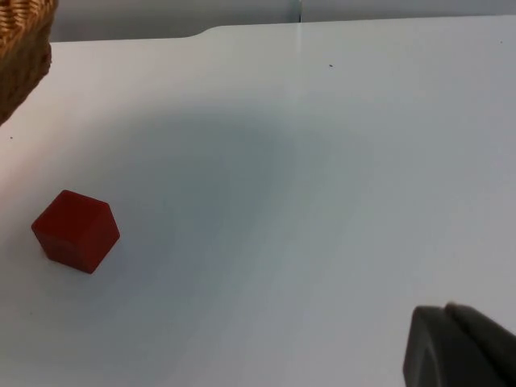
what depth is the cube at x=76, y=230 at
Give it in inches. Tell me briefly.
The camera is separated from the cube at x=76, y=230 by 16.9 in.
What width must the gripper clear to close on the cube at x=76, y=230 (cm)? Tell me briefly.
The cube at x=76, y=230 has a width of 6.7 cm.
